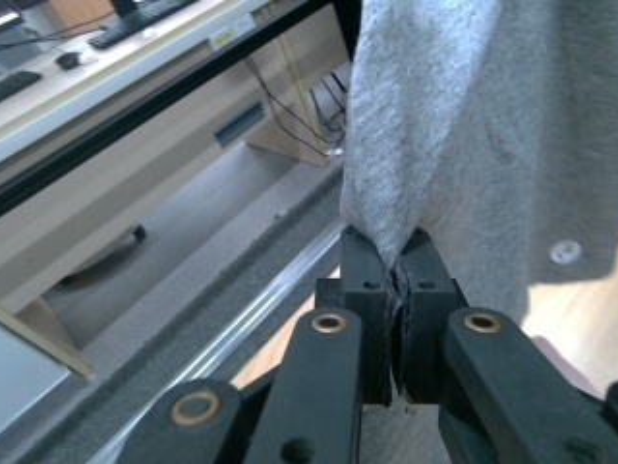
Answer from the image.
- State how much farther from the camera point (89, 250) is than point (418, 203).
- Approximately 1.19 metres.
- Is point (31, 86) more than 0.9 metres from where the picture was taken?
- Yes.
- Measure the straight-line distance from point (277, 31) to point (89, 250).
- Approximately 0.82 metres.
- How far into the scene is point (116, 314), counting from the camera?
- Approximately 1.55 metres.
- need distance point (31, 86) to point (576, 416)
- Approximately 1.47 metres.
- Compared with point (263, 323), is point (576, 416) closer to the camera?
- Yes.
